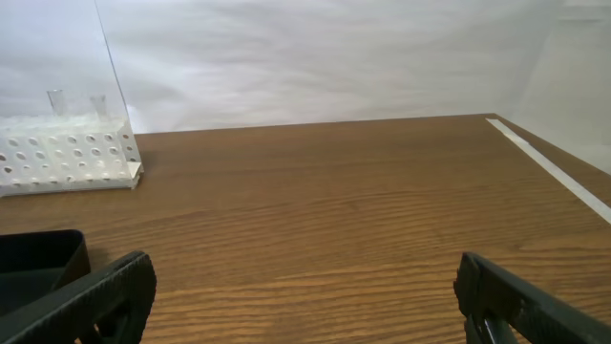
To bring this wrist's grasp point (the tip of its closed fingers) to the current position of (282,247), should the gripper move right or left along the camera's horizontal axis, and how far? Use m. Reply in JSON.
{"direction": "left", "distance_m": 0.027}

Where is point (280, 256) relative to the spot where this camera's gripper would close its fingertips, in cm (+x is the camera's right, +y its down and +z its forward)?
(-2.8, 5.8, 23.7)

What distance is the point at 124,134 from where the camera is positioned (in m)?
0.409

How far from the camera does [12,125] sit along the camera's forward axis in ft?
1.298

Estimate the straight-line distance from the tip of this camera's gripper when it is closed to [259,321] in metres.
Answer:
0.202

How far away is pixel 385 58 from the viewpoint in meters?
0.601

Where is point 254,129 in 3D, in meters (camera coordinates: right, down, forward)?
(-0.102, -0.091, 0.617)

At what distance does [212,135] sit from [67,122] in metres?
0.231

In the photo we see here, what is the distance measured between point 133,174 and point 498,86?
73.5cm

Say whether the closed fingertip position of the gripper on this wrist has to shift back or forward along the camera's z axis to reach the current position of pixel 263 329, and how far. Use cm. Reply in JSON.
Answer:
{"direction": "forward", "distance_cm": 16.6}

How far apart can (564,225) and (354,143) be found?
0.321 meters

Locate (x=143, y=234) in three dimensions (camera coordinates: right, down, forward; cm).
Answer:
(-18.8, 6.9, 35.9)

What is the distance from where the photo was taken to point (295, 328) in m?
0.265

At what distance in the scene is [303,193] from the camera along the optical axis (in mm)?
436

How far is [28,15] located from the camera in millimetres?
471

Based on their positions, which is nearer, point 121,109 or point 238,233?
point 238,233

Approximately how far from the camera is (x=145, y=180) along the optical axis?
1.501 feet

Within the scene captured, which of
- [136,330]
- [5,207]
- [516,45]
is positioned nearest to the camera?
[136,330]

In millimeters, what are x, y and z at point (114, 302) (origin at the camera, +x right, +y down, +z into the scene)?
(-49, 32, 78)

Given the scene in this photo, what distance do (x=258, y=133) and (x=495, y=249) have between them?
43.1 cm

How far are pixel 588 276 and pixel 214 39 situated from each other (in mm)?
599

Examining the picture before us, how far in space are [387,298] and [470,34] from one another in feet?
1.834

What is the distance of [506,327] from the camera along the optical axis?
0.251ft

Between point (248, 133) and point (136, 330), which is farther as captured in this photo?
point (248, 133)

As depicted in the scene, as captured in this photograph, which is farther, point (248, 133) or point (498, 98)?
point (498, 98)

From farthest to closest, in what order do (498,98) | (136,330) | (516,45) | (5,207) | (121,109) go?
(498,98)
(516,45)
(121,109)
(5,207)
(136,330)

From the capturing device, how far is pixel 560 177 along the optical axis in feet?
1.589
